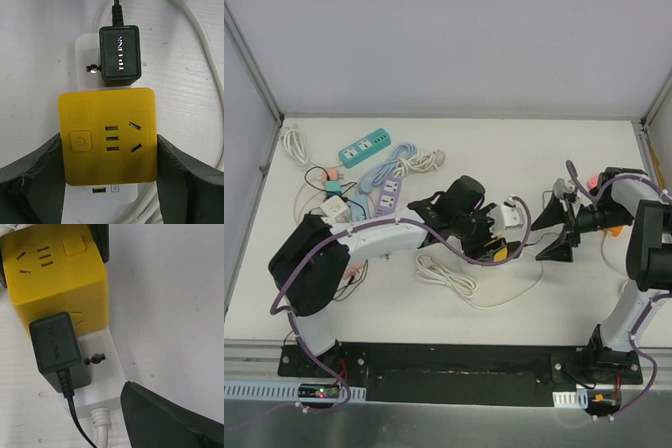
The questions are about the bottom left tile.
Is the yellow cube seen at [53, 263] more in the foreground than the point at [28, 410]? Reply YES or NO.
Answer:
YES
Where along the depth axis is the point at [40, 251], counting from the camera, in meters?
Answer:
The depth is 0.19 m.
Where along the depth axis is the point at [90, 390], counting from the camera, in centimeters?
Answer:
Depth: 22 cm.
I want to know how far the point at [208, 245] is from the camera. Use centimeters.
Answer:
The camera is 29 cm from the point at [208, 245].
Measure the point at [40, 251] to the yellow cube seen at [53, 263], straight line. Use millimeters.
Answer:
13 mm or so.
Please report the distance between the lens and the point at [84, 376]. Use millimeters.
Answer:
Roughly 198 mm from the viewpoint.
